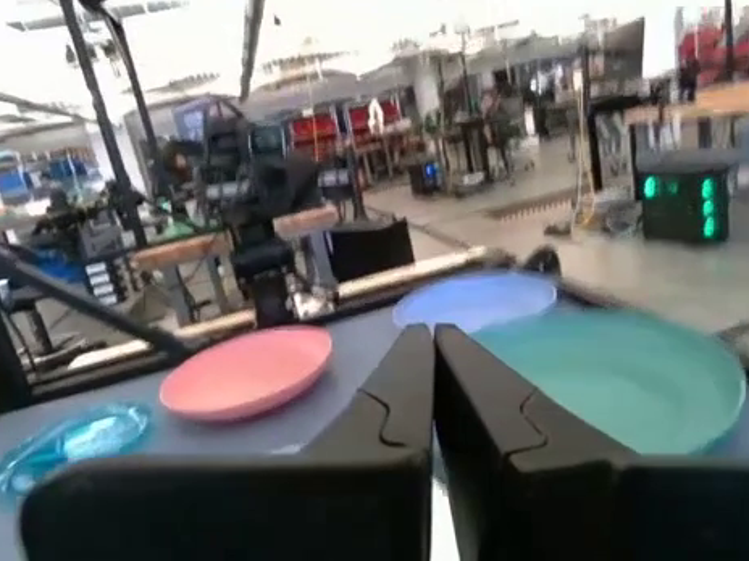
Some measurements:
Query: What left-right and up-down translation of the end effector aligns it with the bright green plate at <644, 376>, leaving depth alone? Reply in plain English.
Result: Depth aside, aligning with the bright green plate at <644, 376> needs a move of 8.9 inches right and 7.8 inches down.
Query: Forward distance along the gripper's axis, fingertips to the bright green plate at <644, 376>? Reply in plain English.
Result: The axial distance from the jaws to the bright green plate at <644, 376> is 12.1 inches.
